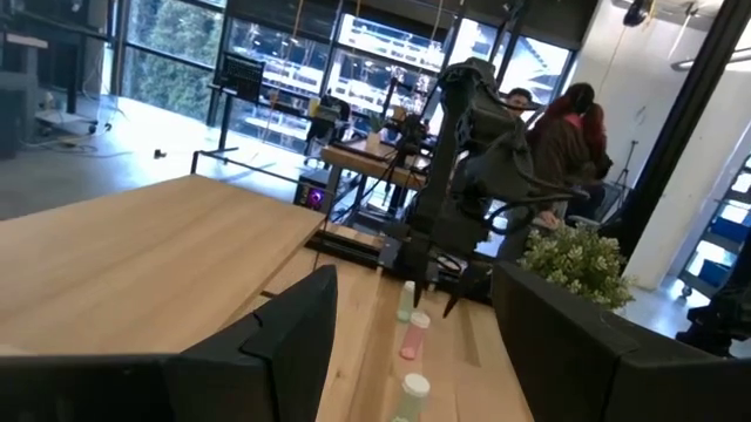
Which way should the gripper move sideways to back away from the pink white-capped bottle at (418, 320), right or left, from the camera's view? left
Which sideways direction, right or left, would bring the gripper nearer to the pink white-capped bottle at (418, 320) as the camera sees it? right
If the image is covered over from the bottom upward, is the white cap at (415, 385) hidden before the pink white-capped bottle at (418, 320)? yes
If the photo were rotated 90 degrees clockwise, which would be further right: the pink white-capped bottle at (418, 320) or the white cap at (415, 385)? the pink white-capped bottle
